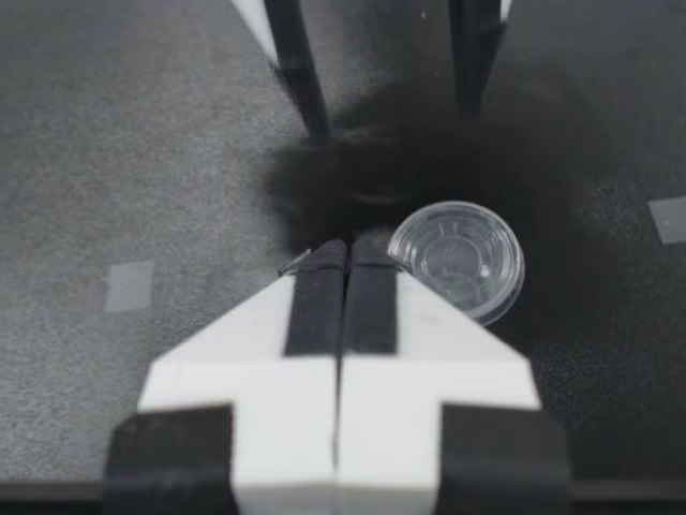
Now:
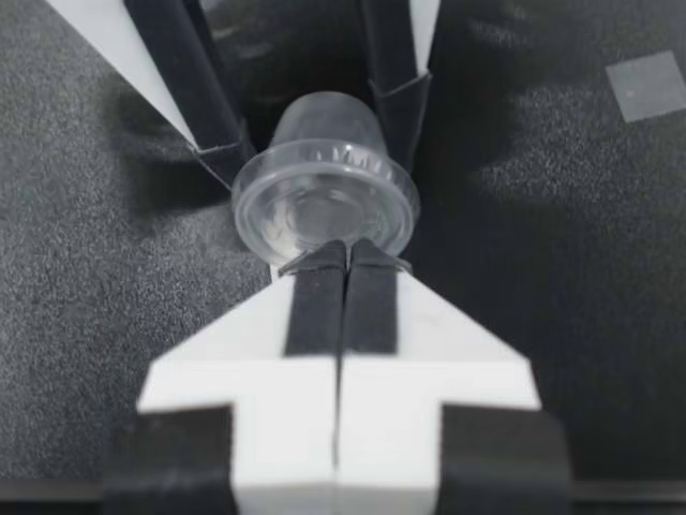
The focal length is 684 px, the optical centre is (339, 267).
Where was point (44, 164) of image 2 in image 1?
[214, 233]
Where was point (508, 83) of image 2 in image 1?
[574, 206]
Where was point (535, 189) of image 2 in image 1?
[592, 286]
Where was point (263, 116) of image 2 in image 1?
[386, 213]
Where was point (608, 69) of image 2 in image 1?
[650, 203]
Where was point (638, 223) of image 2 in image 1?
[670, 318]
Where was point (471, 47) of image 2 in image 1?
[547, 178]
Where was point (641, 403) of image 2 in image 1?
[670, 453]
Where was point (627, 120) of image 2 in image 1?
[664, 242]
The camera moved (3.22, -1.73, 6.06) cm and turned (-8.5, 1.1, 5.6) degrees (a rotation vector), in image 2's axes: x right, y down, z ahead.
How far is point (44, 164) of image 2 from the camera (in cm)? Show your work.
Match in image 1: (214, 233)
Lens distortion: small
Without the rotation = (214, 233) rotated by (8.5, -1.1, -5.6) degrees = (190, 143)
Parallax in x = 190 − 44 = 146 px
Pixels from centre = 190 − 339 = -149 px
Depth = (focal length × move right − pixels from centre × move ahead) / parallax = (684 × 3.22 − (-149) × 6.06) / 146 = (2202.48 − (-902.94)) / 146 = 3105.42 / 146 = 21.3 cm
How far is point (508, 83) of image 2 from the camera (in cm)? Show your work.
Match in image 1: (574, 206)
Lens distortion: small
Without the rotation = (574, 206) rotated by (8.5, -1.1, -5.6) degrees = (553, 80)
Parallax in x = 553 − 508 = 45 px
Pixels from centre = 553 − 339 = 214 px
Depth = (focal length × move right − pixels from centre × move ahead) / parallax = (684 × 3.22 − 214 × 6.06) / 45 = (2202.48 − 1296.84) / 45 = 905.64 / 45 = 20.1 cm
